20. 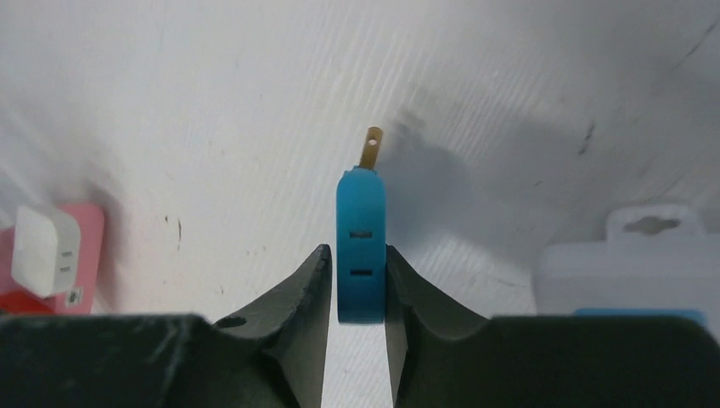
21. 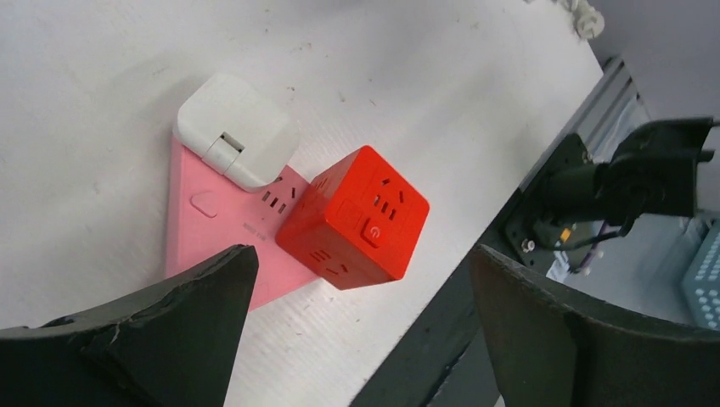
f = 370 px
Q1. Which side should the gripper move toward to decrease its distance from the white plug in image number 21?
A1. Left.

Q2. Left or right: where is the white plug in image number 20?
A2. Left.

